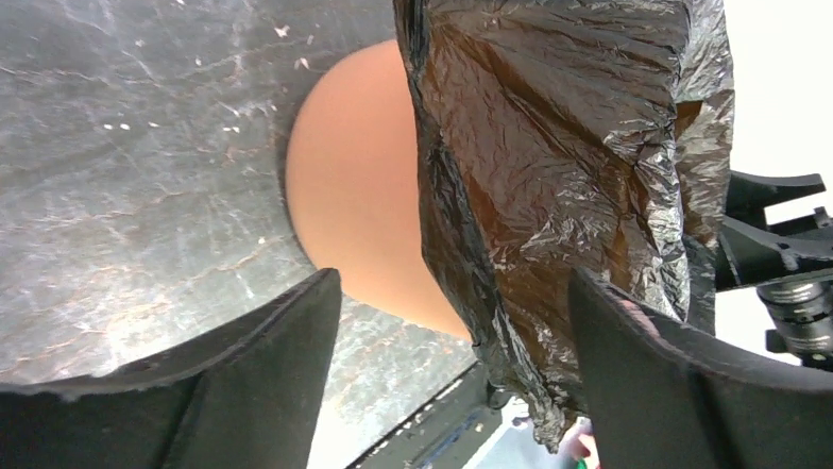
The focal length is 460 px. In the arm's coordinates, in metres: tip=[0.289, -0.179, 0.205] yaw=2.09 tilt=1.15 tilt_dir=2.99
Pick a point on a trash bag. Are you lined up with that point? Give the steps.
Trash bag: at (567, 59)
Going straight down, the gripper lands at: (179, 232)
Offset right in the image ≈ 0.047 m
Offset up in the image ≈ 0.074 m
Image right, in the arm's axes = (cos(yaw), sin(yaw)) = (cos(2.09), sin(2.09)) = (-0.496, 0.868)
Image up, in the arm's axes = (-sin(yaw), cos(yaw)) = (-0.868, -0.496)
Move = offset right × image right + offset up × image up = 0.047 × (-0.496, 0.868) + 0.074 × (-0.868, -0.496) = (-0.088, 0.004) m
Target = tip + move = (0.289, -0.179) + (-0.088, 0.004) = (0.201, -0.175) m
Distance to move = √((-0.088)² + 0.004²) = 0.088 m
Lined up (within 0.02 m)? 0.088 ≥ 0.02, so no
